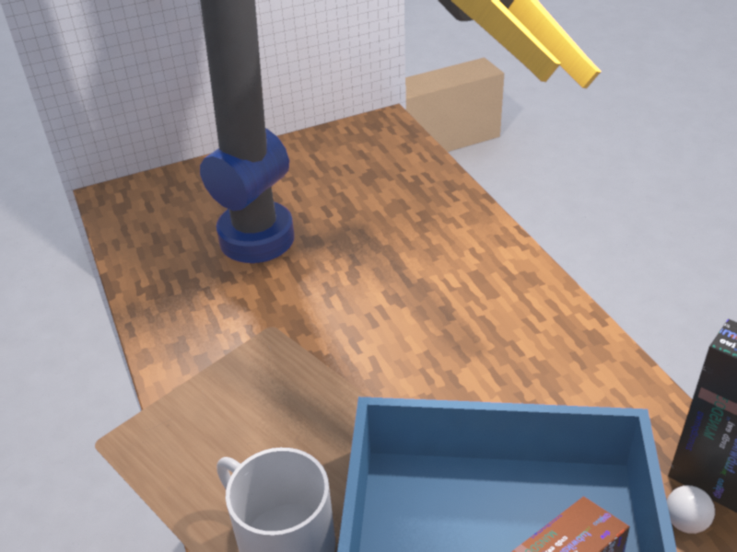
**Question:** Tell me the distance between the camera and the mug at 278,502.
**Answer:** 76.7 centimetres

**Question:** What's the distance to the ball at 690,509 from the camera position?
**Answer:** 71.3 centimetres

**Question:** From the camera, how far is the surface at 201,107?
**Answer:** 119.2 centimetres

